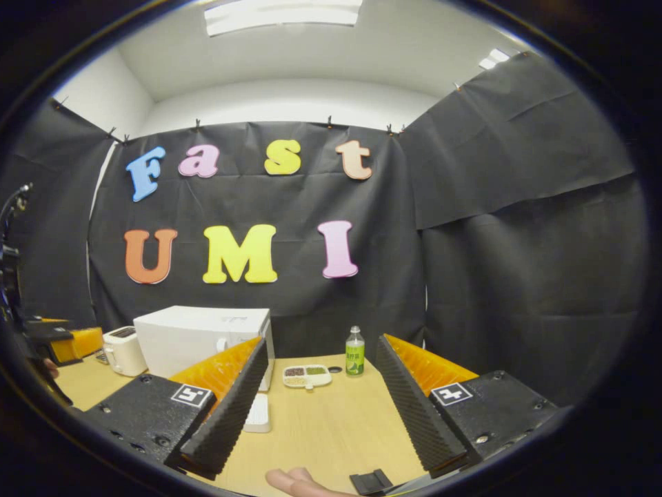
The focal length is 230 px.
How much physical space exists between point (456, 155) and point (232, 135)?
1.170m

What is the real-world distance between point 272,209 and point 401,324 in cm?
89.9

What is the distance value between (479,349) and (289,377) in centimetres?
74.4

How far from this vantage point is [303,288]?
0.969 meters

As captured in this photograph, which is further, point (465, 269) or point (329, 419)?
point (465, 269)

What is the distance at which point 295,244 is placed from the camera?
3.283ft

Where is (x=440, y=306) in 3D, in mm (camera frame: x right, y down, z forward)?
(524, 305, 917)

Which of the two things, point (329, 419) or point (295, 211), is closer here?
point (329, 419)

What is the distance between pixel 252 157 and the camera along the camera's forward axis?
1.022 metres

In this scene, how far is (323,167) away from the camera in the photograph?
109.0 cm

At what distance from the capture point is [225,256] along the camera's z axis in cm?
93.2

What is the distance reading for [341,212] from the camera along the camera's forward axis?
1062 mm

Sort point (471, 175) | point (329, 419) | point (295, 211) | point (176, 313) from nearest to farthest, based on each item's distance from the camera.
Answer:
point (329, 419)
point (176, 313)
point (471, 175)
point (295, 211)

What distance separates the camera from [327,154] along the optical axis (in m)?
1.110

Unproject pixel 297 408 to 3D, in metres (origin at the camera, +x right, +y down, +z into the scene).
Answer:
(-0.078, 0.479, 0.433)

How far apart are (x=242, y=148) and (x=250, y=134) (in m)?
0.121

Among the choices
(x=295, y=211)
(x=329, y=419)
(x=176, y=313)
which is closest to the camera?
(x=329, y=419)

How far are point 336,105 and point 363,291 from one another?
142.3 centimetres

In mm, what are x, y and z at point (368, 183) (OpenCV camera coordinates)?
(202, -385, 1109)

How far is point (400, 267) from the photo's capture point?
1.053 m

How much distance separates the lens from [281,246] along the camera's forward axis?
98.9 cm

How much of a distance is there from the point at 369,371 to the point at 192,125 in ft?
5.507

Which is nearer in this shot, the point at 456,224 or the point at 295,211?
the point at 456,224
